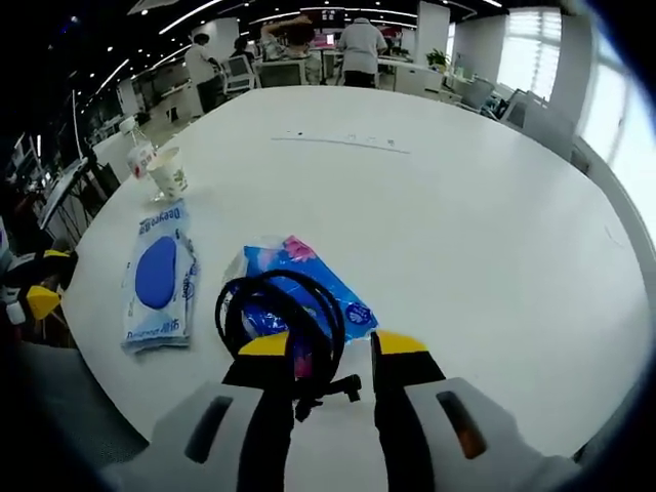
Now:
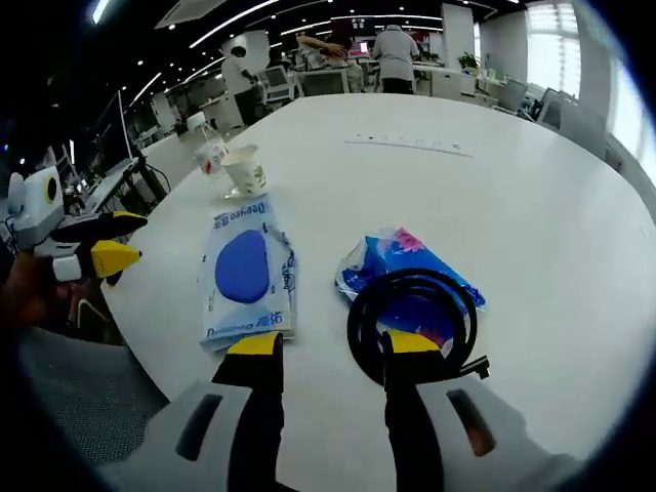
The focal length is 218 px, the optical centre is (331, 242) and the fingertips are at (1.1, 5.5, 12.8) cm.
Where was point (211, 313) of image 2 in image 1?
[131, 317]
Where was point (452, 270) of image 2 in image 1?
[343, 283]
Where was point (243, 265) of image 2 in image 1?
[156, 272]
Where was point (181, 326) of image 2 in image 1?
[109, 329]
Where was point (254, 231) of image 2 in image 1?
[168, 237]
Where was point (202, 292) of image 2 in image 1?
[125, 297]
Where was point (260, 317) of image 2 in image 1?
[164, 323]
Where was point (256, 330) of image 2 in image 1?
[159, 335]
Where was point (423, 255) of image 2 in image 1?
[314, 265]
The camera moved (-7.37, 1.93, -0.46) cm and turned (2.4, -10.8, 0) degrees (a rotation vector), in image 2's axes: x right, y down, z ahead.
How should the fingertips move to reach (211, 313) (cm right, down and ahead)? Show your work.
Same point in image 1: (131, 317)
Lens distortion: too large to triangulate
Depth by eye ≈ 21.5 cm
Right of the camera ≈ -13.8 cm
Down from the camera ≈ 8.1 cm
From the fingertips = (right, down, depth) - fingertips = (-13.8, 8.1, 21.5) - (1.1, 5.5, 12.8) = (-14.9, 2.6, 8.7) cm
Between the fingers? no
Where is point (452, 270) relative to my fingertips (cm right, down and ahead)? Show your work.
Same point in image 1: (343, 283)
Lens distortion: too large to triangulate
Depth by eye ≈ 19.7 cm
Right of the camera ≈ 12.4 cm
Down from the camera ≈ 2.8 cm
From the fingertips = (right, down, depth) - fingertips = (12.4, 2.8, 19.7) - (1.1, 5.5, 12.8) = (11.3, -2.7, 6.9) cm
Between the fingers? no
